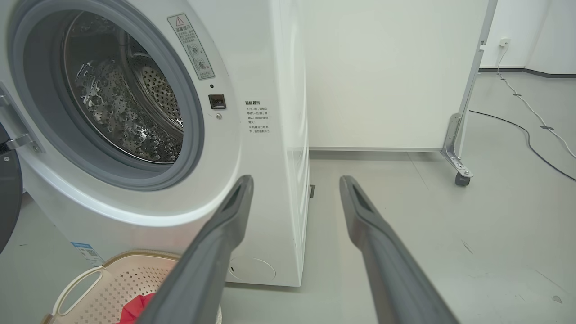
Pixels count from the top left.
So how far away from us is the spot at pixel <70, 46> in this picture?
39.9 cm

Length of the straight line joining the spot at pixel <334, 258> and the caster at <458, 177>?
60.2 cm

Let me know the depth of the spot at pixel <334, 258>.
61.7 cm

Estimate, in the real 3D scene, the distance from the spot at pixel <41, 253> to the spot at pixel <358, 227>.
108.1 cm

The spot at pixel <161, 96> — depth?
73.0 cm

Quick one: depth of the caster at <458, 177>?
82.6 cm

